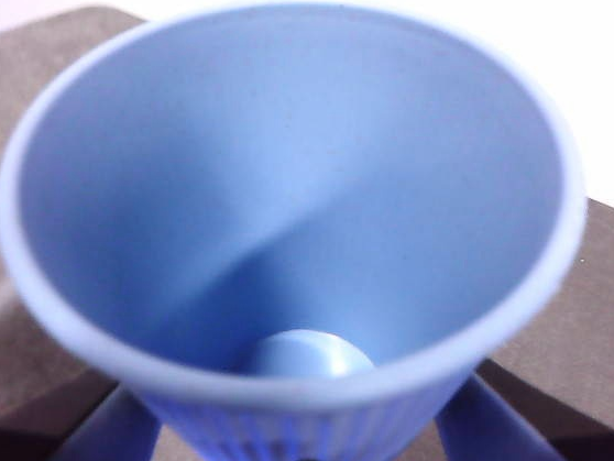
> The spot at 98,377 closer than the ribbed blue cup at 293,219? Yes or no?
Yes.
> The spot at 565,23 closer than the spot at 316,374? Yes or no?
No.
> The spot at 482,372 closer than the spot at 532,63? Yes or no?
Yes.
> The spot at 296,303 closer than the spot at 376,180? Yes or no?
No.
